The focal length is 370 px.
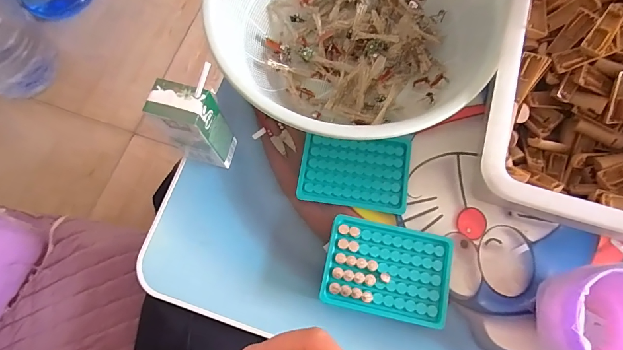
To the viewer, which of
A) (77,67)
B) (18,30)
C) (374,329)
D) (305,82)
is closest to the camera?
(374,329)

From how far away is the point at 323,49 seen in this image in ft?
1.623

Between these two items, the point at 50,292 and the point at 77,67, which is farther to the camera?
the point at 77,67

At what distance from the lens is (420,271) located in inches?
15.61

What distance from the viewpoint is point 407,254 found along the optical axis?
1.320 feet

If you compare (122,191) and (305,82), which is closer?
(305,82)

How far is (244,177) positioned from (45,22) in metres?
1.065

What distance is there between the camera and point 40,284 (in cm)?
50.6

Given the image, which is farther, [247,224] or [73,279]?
[73,279]

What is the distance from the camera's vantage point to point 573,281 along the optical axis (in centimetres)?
36.1

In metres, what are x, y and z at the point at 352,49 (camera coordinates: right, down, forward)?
(0.055, -0.168, 0.496)

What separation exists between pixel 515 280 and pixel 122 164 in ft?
3.234

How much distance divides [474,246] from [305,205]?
204 mm

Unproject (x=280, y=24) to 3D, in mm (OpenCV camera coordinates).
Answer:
(-43, -211, 519)

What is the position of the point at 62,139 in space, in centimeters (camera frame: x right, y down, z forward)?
(-72.8, -10.5, 107.9)

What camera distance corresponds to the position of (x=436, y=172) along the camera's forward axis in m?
0.460

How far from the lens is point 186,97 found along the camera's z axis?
1.136 feet

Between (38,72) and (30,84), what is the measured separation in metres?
0.045

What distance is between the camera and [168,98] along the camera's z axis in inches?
13.62

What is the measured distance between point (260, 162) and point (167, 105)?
14.6cm

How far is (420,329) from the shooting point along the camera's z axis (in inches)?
15.94

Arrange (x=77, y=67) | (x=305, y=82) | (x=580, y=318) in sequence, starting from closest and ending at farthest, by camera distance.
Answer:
1. (x=580, y=318)
2. (x=305, y=82)
3. (x=77, y=67)

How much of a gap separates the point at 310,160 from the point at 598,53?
12.31 inches
